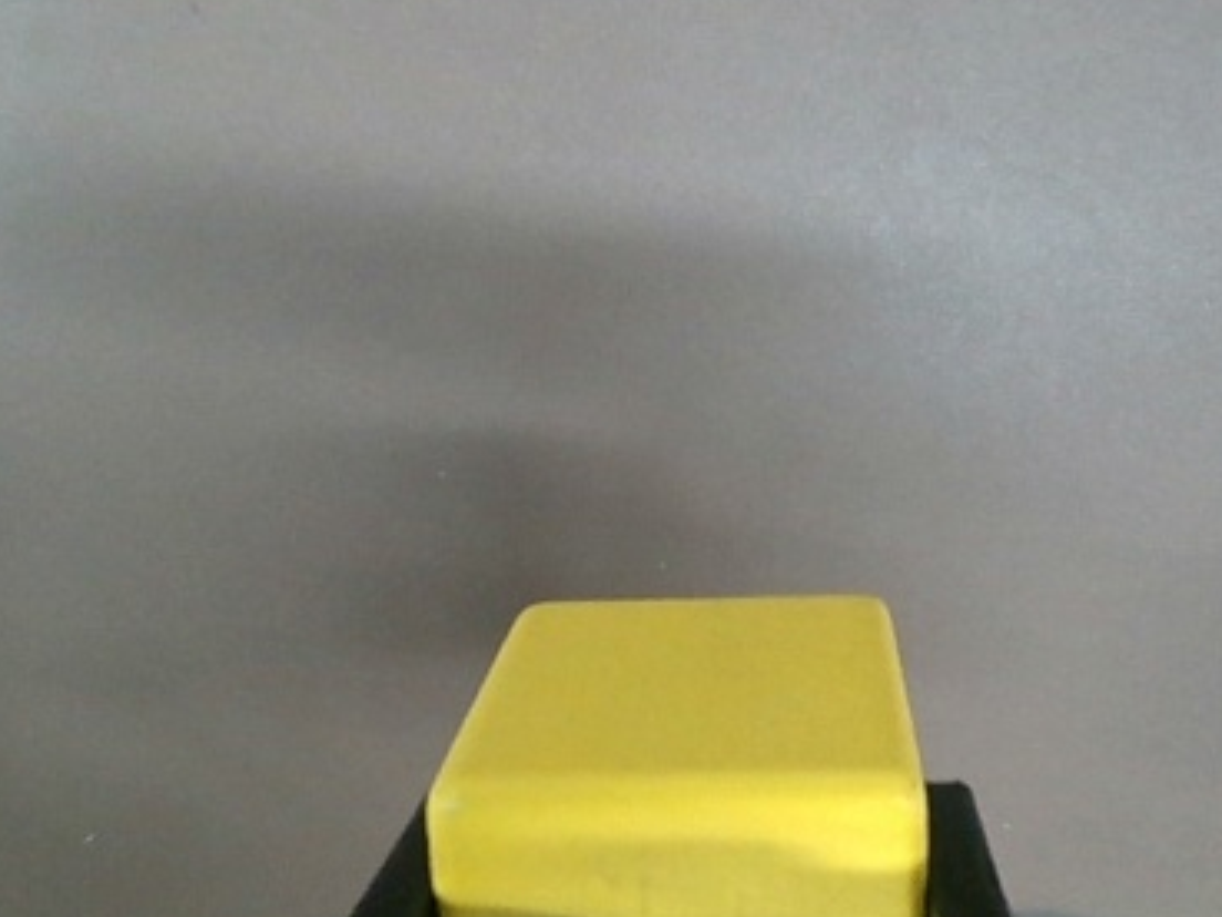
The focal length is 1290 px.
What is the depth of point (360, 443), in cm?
33.0
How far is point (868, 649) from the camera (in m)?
0.158
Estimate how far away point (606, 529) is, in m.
0.333
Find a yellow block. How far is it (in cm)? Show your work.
Location: (675, 809)
Edge pixels: (436, 885), (921, 885)
Size in the image = 921 - 436 = 485 px
Actual size ≈ 5.0 cm
Depth = focal length * actual size / size in the image = 1290 * 5.0 / 485 = 13.3 cm
